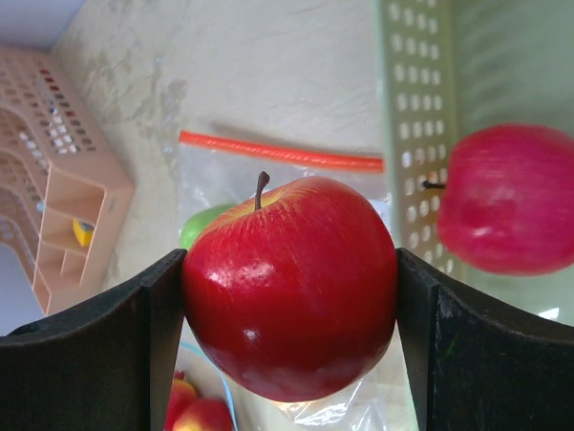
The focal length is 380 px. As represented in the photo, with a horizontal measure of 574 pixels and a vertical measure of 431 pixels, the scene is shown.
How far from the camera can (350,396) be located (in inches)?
13.82

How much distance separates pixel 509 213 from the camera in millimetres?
167

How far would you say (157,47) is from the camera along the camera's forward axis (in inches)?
17.37

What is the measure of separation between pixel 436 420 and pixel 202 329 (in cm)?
7.0

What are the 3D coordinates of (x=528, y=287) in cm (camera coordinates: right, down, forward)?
(15.4, 4.6, 23.4)

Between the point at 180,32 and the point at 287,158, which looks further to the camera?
the point at 180,32

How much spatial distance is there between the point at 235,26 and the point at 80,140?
0.327 m

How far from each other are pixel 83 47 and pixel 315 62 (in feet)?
1.436

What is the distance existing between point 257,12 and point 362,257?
0.299 metres

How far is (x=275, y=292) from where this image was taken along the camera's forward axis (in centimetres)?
10.2

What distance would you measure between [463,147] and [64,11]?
2.023 feet

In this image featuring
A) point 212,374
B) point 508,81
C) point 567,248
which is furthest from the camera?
point 212,374

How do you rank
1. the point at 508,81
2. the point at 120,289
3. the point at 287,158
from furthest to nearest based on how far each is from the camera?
the point at 287,158
the point at 508,81
the point at 120,289

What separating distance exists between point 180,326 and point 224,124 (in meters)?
0.296

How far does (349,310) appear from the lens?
10.4cm

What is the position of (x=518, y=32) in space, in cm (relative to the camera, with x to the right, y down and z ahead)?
(13.2, -10.4, 20.8)

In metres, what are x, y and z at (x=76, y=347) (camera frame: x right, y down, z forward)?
(-0.038, 0.024, 0.067)

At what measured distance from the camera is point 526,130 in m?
0.175

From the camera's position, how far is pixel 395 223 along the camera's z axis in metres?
0.194

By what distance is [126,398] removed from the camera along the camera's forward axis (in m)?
0.087

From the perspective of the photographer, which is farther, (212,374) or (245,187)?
(212,374)

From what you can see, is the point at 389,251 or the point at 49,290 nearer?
the point at 389,251

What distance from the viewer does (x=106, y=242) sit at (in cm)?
60.4
